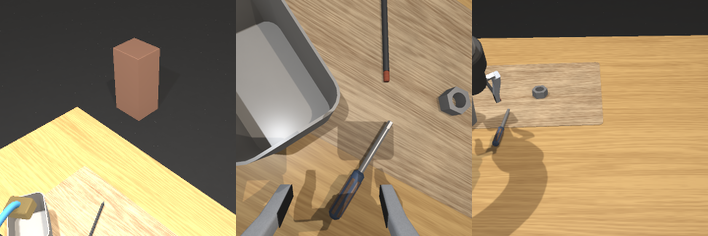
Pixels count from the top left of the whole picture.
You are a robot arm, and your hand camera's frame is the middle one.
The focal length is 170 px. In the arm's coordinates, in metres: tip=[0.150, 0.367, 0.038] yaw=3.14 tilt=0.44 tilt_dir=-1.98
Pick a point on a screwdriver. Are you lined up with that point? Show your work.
Screwdriver: pixel (355, 179)
Spot straight below the gripper: (329, 171)
Offset right in the image: about 0.028 m
Offset up in the image: about -0.007 m
Image right, in the arm's axes = (cos(yaw), sin(yaw)) = (cos(3.14), sin(3.14)) = (-1.000, 0.002)
Image up, in the arm's axes = (-sin(yaw), cos(yaw)) = (-0.002, -1.000)
Move = offset right * image right + offset up * image up = 0.028 * (-1.000, 0.002) + (-0.007) * (-0.002, -1.000) = (-0.028, 0.007) m
Goal = tip + move = (0.150, 0.367) + (-0.028, 0.007) = (0.122, 0.374) m
Length of the move = sqrt((-0.028)^2 + 0.007^2) = 0.029 m
Lined up (within 0.02 m)? 0.029 >= 0.02, so no
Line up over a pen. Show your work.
Pen: pixel (385, 41)
Spot straight below the gripper: (329, 171)
Offset right in the image: about 0.070 m
Offset up in the image: about 0.163 m
Image right, in the arm's axes = (cos(yaw), sin(yaw)) = (cos(3.14), sin(3.14)) = (-1.000, 0.002)
Image up, in the arm's axes = (-sin(yaw), cos(yaw)) = (-0.002, -1.000)
Move = offset right * image right + offset up * image up = 0.070 * (-1.000, 0.002) + 0.163 * (-0.002, -1.000) = (-0.070, -0.163) m
Goal = tip + move = (0.150, 0.367) + (-0.070, -0.163) = (0.080, 0.204) m
Length of the move = sqrt((-0.070)^2 + (-0.163)^2) = 0.177 m
Lined up to begin with (within 0.02 m)? 0.177 >= 0.02, so no
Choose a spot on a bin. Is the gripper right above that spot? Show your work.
Bin: pixel (255, 79)
Spot straight below the gripper: (329, 171)
Offset right in the image: about -0.084 m
Offset up in the image: about 0.105 m
Image right, in the arm's axes = (cos(yaw), sin(yaw)) = (cos(3.14), sin(3.14)) = (-1.000, 0.002)
Image up, in the arm's axes = (-sin(yaw), cos(yaw)) = (-0.002, -1.000)
Move = offset right * image right + offset up * image up = -0.084 * (-1.000, 0.002) + 0.105 * (-0.002, -1.000) = (0.084, -0.105) m
Goal = tip + move = (0.150, 0.367) + (0.084, -0.105) = (0.234, 0.262) m
Length of the move = sqrt(0.084^2 + (-0.105)^2) = 0.134 m
Lined up (within 0.02 m)? 0.134 >= 0.02, so no
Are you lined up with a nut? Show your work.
Nut: pixel (459, 98)
Spot straight below the gripper: (329, 171)
Offset right in the image: about 0.175 m
Offset up in the image: about 0.091 m
Image right, in the arm's axes = (cos(yaw), sin(yaw)) = (cos(3.14), sin(3.14)) = (-1.000, 0.002)
Image up, in the arm's axes = (-sin(yaw), cos(yaw)) = (-0.002, -1.000)
Move = offset right * image right + offset up * image up = 0.175 * (-1.000, 0.002) + 0.091 * (-0.002, -1.000) = (-0.175, -0.091) m
Goal = tip + move = (0.150, 0.367) + (-0.175, -0.091) = (-0.025, 0.276) m
Length of the move = sqrt((-0.175)^2 + (-0.091)^2) = 0.197 m
Lined up (within 0.02 m)? 0.197 >= 0.02, so no
